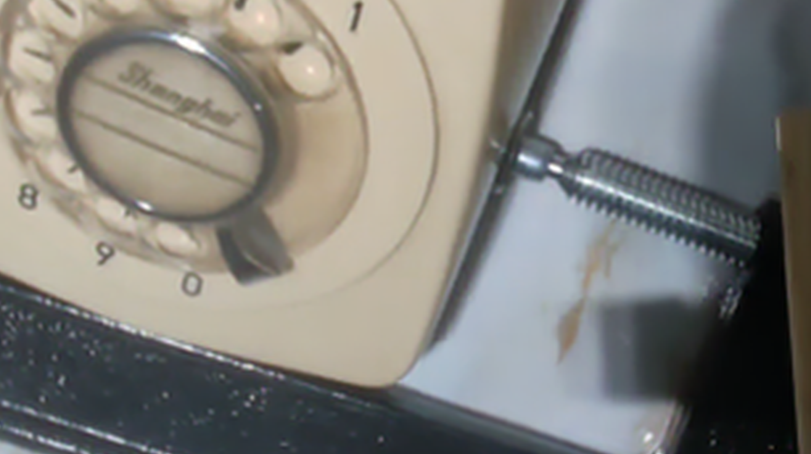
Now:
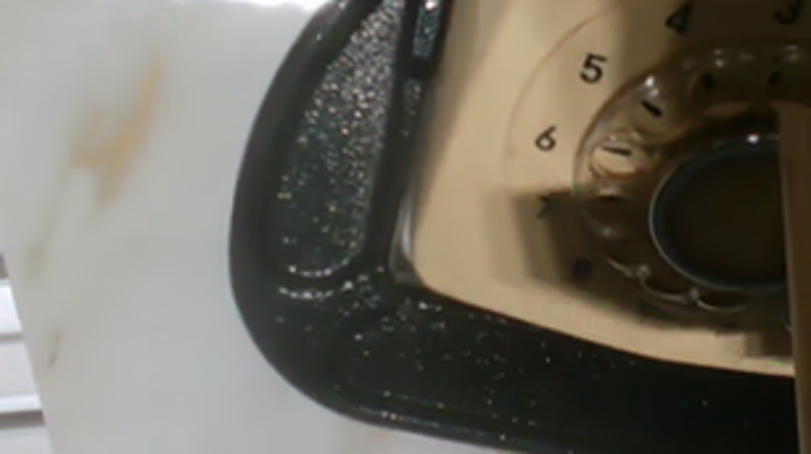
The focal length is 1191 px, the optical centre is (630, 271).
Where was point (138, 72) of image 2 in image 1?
out of view
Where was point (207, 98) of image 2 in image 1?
out of view
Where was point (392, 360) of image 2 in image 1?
out of view
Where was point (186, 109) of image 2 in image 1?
out of view
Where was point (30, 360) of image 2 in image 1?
out of view
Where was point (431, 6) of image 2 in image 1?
out of view
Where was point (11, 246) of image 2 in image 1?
out of view
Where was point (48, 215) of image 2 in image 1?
out of view
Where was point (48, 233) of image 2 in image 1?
out of view
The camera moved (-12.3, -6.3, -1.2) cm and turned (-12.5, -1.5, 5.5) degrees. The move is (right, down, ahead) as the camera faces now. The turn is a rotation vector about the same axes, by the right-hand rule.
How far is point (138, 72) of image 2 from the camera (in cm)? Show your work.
Same point in image 1: out of view, so can't triangulate
Depth by eye: about 31.0 cm
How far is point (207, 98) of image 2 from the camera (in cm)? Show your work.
Same point in image 1: out of view, so can't triangulate
Depth by eye: about 31.4 cm
